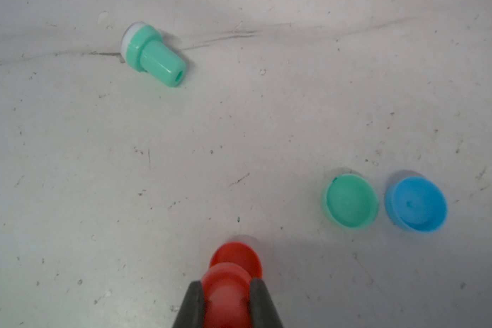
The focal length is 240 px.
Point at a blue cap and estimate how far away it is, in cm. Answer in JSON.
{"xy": [415, 204], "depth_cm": 12.5}
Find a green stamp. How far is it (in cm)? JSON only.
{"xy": [151, 55], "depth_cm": 13.9}
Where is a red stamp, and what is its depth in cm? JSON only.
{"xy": [226, 317], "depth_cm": 7.3}
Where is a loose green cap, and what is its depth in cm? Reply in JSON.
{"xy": [350, 201], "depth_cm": 12.8}
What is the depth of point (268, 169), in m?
0.138
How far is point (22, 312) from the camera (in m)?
0.127
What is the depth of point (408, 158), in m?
0.134
